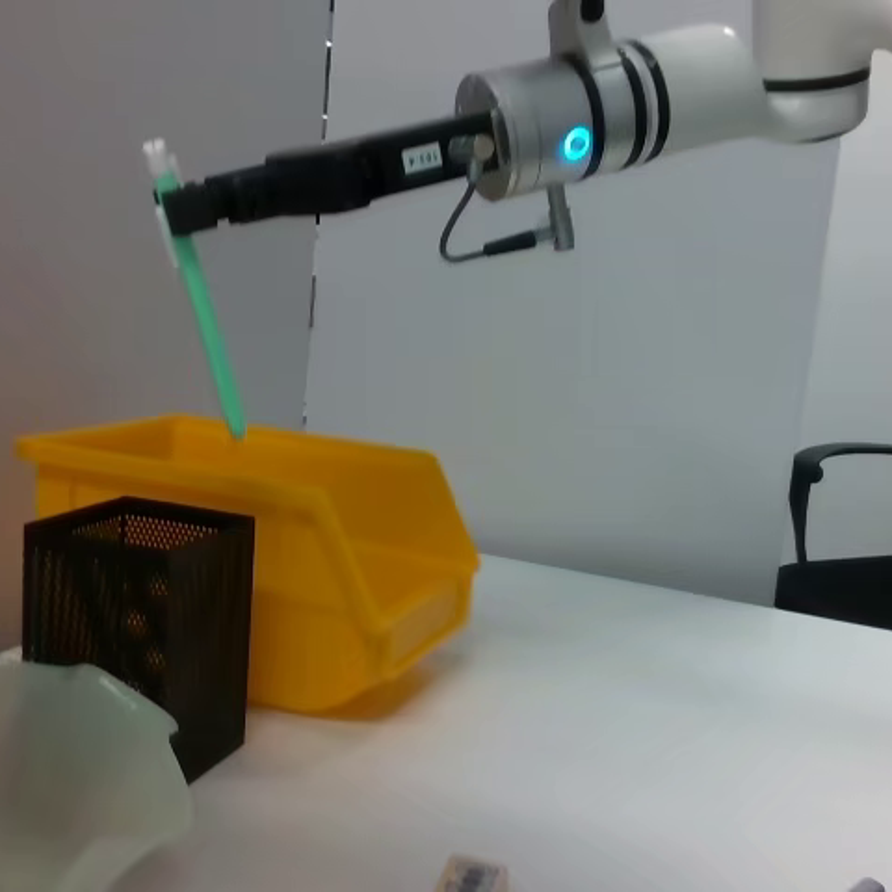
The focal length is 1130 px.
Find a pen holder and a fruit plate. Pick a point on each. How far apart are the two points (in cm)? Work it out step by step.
Pen holder: at (140, 595), depth ≈ 45.8 cm
Fruit plate: at (26, 742), depth ≈ 44.5 cm
Offset in the image plane ≈ 6.9 cm
Depth offset = 45.8 - 44.5 = 1.3 cm
Distance = √(offset in the image plane² + depth offset²) = √(6.9² + 1.3²) = 7.0 cm
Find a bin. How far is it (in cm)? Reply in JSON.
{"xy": [342, 539], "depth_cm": 53.3}
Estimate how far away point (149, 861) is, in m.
0.430
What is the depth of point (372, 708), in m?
0.586
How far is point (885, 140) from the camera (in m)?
2.392
